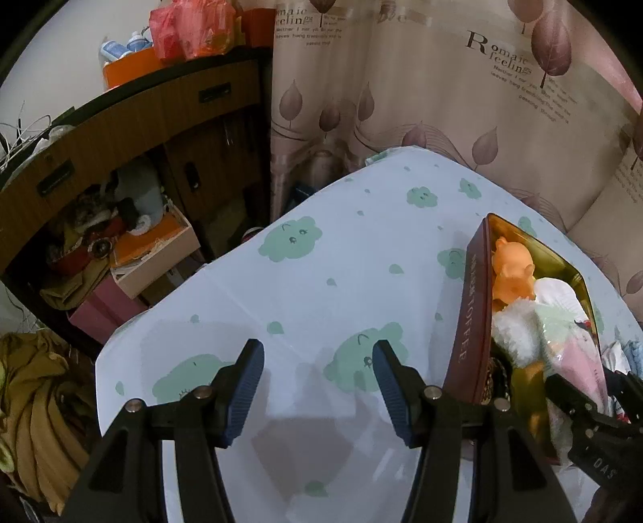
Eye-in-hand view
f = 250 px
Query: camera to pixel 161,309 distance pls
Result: 17.5 cm from the camera.
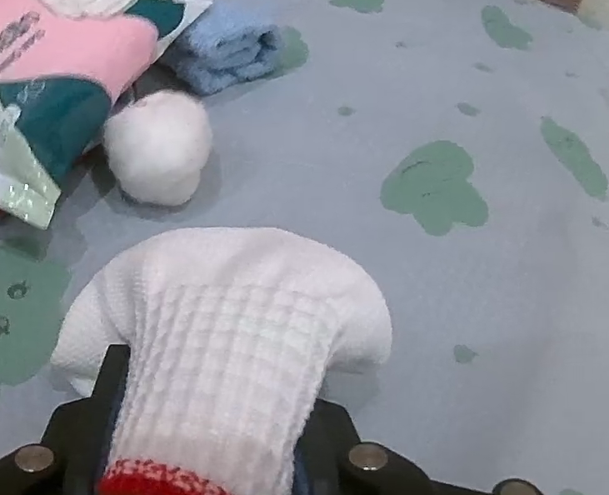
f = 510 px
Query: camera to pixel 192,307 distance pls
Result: 9.4 cm from the camera.
